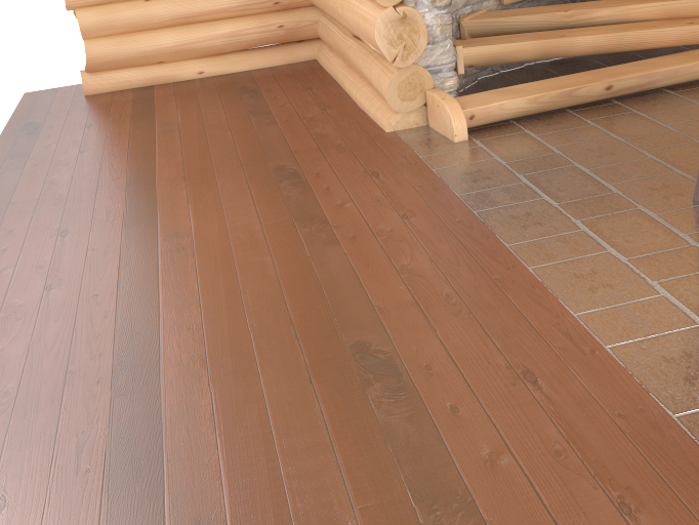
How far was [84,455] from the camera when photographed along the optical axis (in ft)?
11.1

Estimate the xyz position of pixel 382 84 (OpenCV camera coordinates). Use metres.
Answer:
(0.24, -1.29, 6.62)

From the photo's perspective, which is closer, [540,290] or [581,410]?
[581,410]

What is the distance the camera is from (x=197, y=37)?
9.11 m

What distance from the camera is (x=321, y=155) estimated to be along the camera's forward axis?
6.35 meters

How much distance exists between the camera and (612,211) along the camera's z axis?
187 inches

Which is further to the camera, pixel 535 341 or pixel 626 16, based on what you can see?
pixel 626 16

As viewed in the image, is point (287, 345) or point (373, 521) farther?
point (287, 345)

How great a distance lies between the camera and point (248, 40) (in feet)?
30.2

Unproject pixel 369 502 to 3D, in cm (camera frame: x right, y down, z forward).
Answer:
(6, 77, 289)

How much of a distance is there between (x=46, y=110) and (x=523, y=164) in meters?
5.11

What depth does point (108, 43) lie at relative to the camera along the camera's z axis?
29.5 feet

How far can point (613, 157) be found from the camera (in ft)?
18.1

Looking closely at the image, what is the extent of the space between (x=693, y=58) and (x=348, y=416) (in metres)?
4.72

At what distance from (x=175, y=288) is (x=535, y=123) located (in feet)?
9.93

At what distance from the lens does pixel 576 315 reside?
3802mm

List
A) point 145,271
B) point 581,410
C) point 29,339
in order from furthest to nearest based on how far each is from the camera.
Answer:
point 145,271
point 29,339
point 581,410

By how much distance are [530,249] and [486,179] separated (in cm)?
109

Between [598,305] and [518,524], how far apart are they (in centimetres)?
142

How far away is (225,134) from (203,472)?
437cm

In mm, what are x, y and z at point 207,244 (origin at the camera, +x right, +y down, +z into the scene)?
(-785, -99, 5107)

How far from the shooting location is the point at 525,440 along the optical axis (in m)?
3.07

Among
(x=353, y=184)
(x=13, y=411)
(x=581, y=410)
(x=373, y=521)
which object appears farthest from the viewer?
(x=353, y=184)
